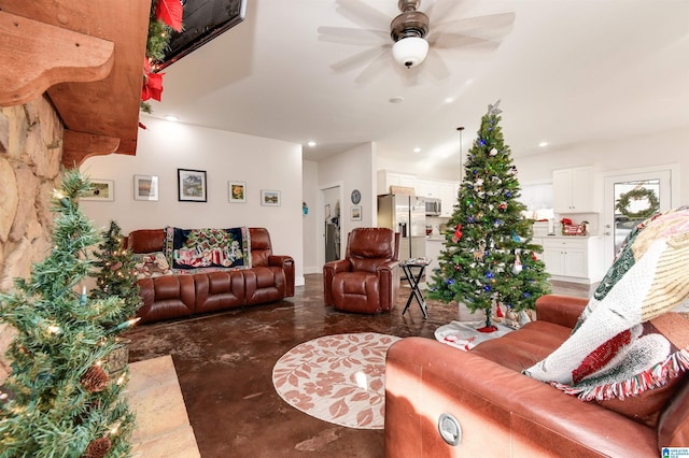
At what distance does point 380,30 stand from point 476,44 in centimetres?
85

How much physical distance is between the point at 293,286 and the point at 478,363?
136 inches

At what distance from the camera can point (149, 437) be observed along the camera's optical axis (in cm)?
100

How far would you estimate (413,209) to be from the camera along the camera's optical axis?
606 centimetres

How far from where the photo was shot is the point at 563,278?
5.49m

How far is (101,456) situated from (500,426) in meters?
0.85

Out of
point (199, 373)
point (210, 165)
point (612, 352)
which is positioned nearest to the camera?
point (612, 352)

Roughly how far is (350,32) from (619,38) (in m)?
2.21

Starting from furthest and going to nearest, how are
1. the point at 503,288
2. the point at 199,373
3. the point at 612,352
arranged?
the point at 503,288 > the point at 199,373 > the point at 612,352

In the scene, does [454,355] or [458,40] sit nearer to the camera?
[454,355]

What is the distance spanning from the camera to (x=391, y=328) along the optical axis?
2.95m

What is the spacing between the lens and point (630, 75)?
2.99 meters

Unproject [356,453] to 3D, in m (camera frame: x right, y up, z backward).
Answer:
(0.06, -1.03, -1.33)

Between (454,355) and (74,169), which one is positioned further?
(454,355)

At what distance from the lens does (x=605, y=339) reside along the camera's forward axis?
667mm

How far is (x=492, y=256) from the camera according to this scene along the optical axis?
2598mm

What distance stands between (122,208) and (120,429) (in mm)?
4171

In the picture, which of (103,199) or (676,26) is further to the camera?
(103,199)

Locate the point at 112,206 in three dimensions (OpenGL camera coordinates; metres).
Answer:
(-3.05, 0.29, -3.82)

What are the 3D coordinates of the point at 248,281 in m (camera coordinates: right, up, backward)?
(-1.22, -0.66, -3.68)

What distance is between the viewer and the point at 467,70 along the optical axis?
9.38ft

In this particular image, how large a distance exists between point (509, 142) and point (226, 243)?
17.1 feet

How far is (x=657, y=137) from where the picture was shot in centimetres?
489
